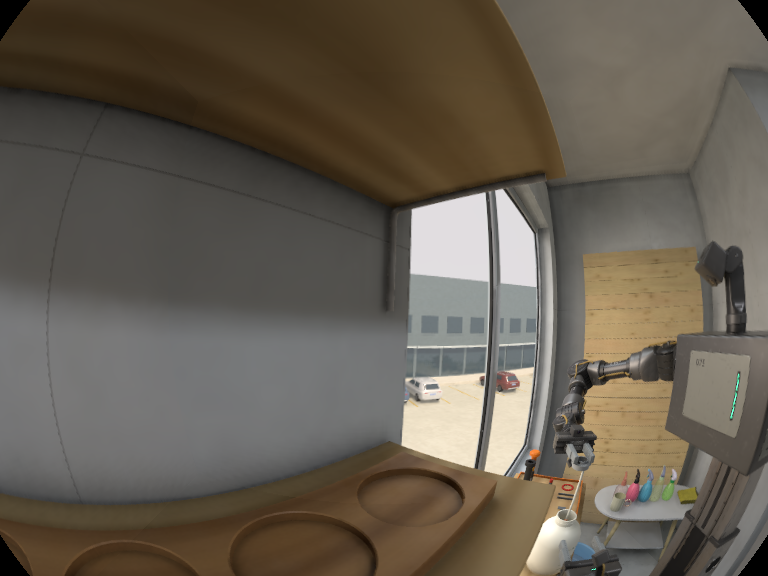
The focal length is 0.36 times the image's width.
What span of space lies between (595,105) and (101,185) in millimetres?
1747

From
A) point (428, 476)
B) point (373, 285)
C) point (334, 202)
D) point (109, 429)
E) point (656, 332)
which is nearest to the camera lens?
point (109, 429)

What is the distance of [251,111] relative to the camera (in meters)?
0.145

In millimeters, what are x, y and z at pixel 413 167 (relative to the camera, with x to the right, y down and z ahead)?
(26, -106, 225)

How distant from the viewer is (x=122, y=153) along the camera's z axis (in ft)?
0.364

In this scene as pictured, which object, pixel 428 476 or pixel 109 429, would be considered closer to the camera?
pixel 109 429

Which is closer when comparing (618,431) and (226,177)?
(226,177)

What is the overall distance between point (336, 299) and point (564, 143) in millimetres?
1809

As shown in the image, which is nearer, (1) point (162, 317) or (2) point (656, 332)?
(1) point (162, 317)

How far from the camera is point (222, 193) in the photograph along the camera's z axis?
0.175 meters

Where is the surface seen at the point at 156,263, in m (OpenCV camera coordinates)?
(-0.151, -0.016, 0.139)

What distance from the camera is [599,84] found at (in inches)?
29.80

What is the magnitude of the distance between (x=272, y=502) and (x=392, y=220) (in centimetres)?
30.6

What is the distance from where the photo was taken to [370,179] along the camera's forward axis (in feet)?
0.823

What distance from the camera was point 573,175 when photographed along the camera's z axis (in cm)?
161.6

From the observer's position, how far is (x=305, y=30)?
0.087m

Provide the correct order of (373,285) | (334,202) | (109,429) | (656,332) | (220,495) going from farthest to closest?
(656,332) > (373,285) > (334,202) > (220,495) > (109,429)

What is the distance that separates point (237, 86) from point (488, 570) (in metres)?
0.326

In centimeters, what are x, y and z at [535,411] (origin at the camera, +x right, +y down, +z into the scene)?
(101.2, 82.5, 151.7)

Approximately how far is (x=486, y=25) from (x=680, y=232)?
2.341m

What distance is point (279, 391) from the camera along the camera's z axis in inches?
8.11

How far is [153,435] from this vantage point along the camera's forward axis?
123 mm

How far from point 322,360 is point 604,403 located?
199.1cm
